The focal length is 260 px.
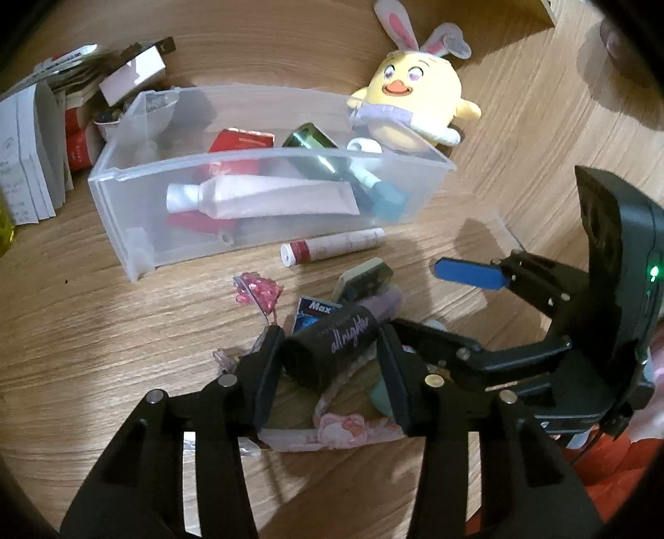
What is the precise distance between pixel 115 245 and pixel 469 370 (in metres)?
0.189

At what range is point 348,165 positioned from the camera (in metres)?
0.145

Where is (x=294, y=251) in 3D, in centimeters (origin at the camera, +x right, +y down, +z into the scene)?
(-2.4, -1.0, 16.1)

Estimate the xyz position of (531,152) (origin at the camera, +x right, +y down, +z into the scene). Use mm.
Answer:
(293, -170, 258)

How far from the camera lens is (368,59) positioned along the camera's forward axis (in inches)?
12.65

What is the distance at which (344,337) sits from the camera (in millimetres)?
108

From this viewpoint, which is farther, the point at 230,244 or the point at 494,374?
the point at 230,244

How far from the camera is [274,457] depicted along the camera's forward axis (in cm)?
9.4

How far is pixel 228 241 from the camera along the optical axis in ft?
0.502

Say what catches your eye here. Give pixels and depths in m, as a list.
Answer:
- black spray bottle (332, 346): 0.102 m

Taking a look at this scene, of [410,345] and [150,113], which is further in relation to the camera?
[150,113]

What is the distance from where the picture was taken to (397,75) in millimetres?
279

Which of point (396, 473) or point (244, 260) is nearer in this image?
point (396, 473)

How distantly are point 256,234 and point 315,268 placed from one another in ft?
0.151

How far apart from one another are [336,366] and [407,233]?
0.166 meters

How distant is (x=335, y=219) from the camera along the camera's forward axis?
188 mm

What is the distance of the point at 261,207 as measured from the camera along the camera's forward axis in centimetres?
14.4

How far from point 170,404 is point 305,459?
2.80 inches
